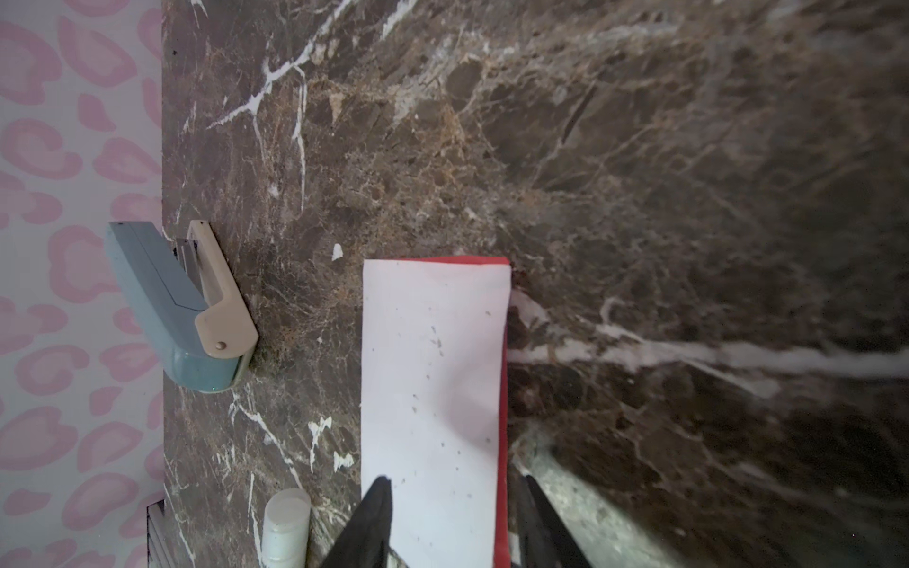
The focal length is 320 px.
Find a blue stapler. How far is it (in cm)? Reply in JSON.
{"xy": [178, 285], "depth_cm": 23.2}
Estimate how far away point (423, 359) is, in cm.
12.7
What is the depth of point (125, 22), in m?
0.396
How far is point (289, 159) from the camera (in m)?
0.204
